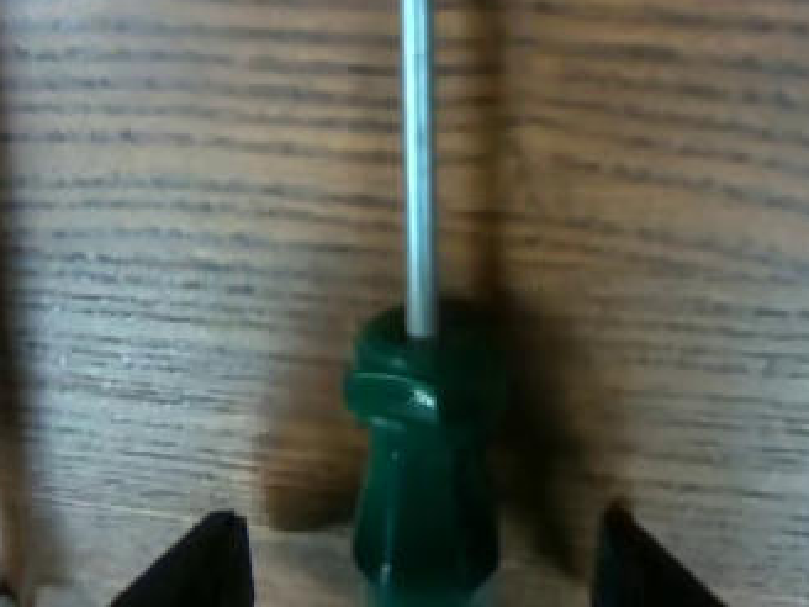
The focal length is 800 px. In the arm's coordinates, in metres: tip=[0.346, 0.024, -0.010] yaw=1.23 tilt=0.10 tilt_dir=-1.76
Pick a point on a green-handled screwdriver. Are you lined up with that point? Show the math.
Green-handled screwdriver: pixel (425, 472)
Where the gripper would land: (417, 552)
Offset right in the image: about 0.002 m
Offset up in the image: about 0.020 m
Image right, in the arm's axes = (cos(yaw), sin(yaw)) = (cos(1.23), sin(1.23)) = (0.334, 0.942)
Image up, in the arm's axes = (-sin(yaw), cos(yaw)) = (-0.942, 0.334)
Move = offset right * image right + offset up * image up = 0.002 * (0.334, 0.942) + 0.020 * (-0.942, 0.334) = (-0.018, 0.009) m
Goal = tip + move = (0.346, 0.024) + (-0.018, 0.009) = (0.328, 0.033) m
Length of the move = sqrt((-0.018)^2 + 0.009^2) = 0.02012 m
Lined up (within 0.02 m)? 0.02012 >= 0.02, so no
